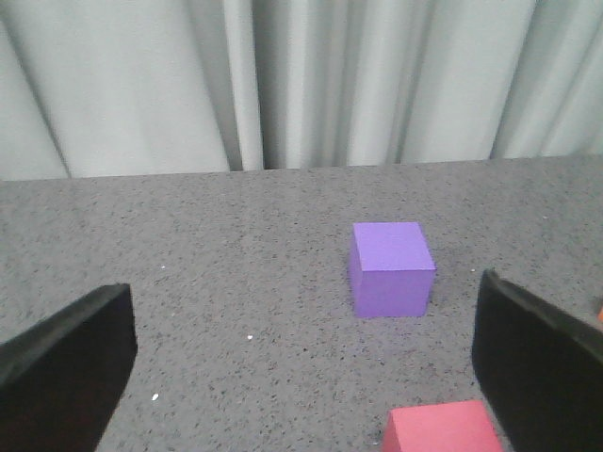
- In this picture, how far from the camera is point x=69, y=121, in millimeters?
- The distance from the camera to point x=69, y=121 is 549 millimeters.
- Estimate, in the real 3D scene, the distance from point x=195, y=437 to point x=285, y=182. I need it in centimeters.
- The real-world distance between point x=195, y=437 and point x=285, y=182 is approximately 32.1 centimeters.
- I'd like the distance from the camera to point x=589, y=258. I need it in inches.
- Looking through the camera, point x=589, y=258 is about 18.7 inches away.
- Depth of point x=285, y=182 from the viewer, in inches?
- The distance between the lens and point x=285, y=182 is 22.9 inches.
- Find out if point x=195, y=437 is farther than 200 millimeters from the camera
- Yes.
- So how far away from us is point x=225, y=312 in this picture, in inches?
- From the lens, point x=225, y=312 is about 16.5 inches away.
